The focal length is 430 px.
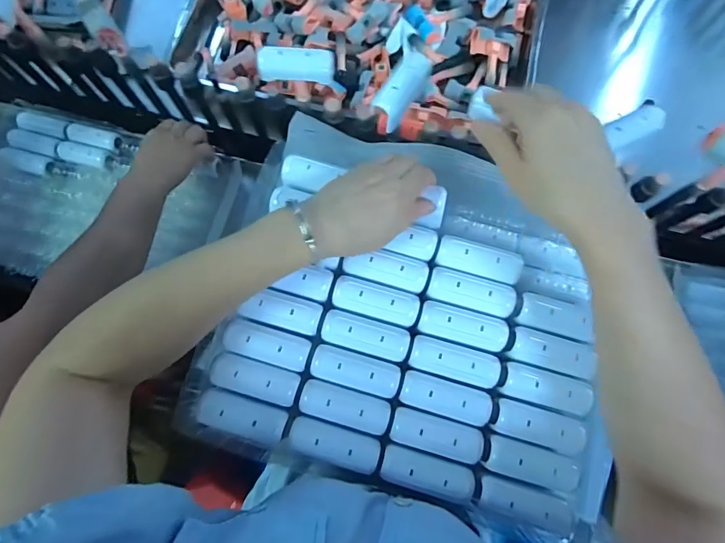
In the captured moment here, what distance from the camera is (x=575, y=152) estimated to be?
0.270 m

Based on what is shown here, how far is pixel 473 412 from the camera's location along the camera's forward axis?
0.359 metres

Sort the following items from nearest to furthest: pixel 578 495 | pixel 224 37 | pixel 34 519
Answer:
1. pixel 34 519
2. pixel 578 495
3. pixel 224 37

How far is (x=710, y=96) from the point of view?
1.004 meters

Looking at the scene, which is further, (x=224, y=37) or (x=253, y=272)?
(x=224, y=37)

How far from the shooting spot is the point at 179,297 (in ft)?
0.999

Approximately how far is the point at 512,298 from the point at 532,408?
93 mm

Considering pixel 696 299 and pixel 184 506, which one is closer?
pixel 184 506

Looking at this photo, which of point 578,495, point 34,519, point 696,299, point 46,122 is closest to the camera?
point 34,519

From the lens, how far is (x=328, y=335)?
0.378 m

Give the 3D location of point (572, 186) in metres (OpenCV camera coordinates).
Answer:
(0.132, -0.054, 0.273)

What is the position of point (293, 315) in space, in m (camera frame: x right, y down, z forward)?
(-0.059, 0.038, 0.372)

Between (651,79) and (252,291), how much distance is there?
1174 millimetres

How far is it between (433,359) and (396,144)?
245 millimetres

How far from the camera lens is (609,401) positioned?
0.305 metres

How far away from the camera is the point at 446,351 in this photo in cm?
37.1

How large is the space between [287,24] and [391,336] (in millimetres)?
609

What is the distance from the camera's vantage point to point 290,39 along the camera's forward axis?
732 millimetres

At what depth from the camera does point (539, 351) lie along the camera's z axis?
0.369 metres

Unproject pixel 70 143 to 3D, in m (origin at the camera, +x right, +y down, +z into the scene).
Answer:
(-0.438, -0.193, 0.652)

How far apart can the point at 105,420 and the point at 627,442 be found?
0.349m

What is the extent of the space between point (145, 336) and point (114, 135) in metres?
0.500

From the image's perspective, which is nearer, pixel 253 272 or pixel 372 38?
pixel 253 272
